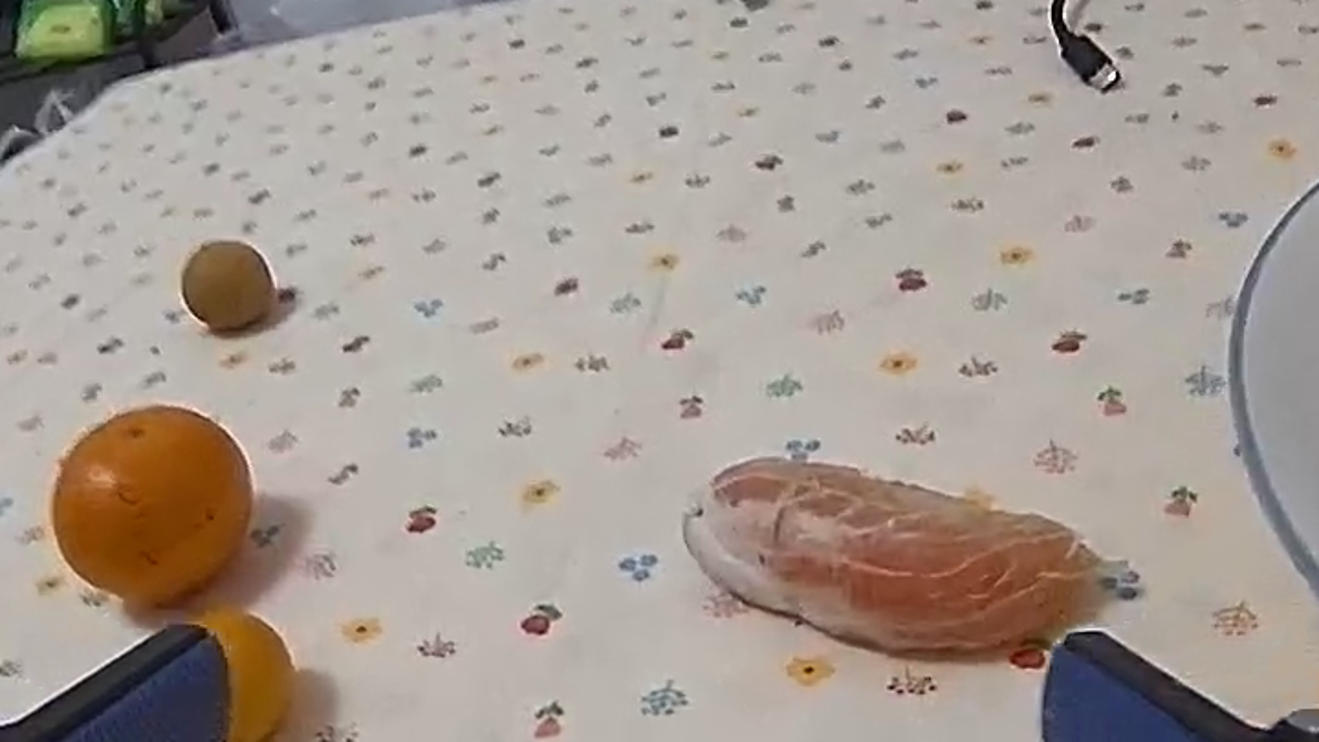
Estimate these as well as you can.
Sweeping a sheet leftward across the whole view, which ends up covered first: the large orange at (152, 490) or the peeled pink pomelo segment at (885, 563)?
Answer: The peeled pink pomelo segment.
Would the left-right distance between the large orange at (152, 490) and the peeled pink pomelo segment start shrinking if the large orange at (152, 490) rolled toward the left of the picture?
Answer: No.
